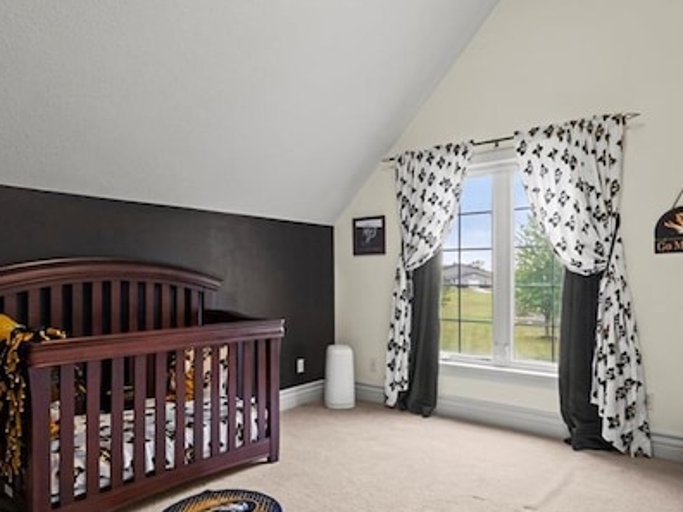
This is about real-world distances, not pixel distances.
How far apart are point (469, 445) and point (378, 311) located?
1418mm

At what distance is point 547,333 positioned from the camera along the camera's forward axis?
3604 mm

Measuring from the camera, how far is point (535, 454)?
311 centimetres

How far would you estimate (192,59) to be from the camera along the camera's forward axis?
8.72 ft

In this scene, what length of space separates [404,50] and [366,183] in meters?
1.20

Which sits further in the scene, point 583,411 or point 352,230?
point 352,230

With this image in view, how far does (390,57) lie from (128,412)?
2715mm

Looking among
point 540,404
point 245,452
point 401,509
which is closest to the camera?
point 401,509

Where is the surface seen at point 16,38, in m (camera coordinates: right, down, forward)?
(-1.33, -0.88, 2.12)

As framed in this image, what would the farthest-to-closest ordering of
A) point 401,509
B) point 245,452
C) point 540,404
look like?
1. point 540,404
2. point 245,452
3. point 401,509

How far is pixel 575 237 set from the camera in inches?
131

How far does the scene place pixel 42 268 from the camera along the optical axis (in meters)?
2.63

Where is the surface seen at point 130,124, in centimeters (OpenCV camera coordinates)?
(-112, -69, 275)

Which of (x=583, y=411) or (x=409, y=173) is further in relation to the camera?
(x=409, y=173)

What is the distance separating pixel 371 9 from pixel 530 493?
9.07 feet

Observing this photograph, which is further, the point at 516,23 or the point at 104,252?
the point at 516,23

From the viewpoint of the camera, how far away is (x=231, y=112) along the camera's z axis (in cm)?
307

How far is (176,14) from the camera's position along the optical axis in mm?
2434

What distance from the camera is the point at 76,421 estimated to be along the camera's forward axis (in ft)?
7.96

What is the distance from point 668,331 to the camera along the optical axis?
10.1 ft

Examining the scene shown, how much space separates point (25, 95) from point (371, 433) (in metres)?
2.78

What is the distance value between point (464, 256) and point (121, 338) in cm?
260

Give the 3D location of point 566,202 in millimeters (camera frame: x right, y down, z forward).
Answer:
(1411, -331, 3372)
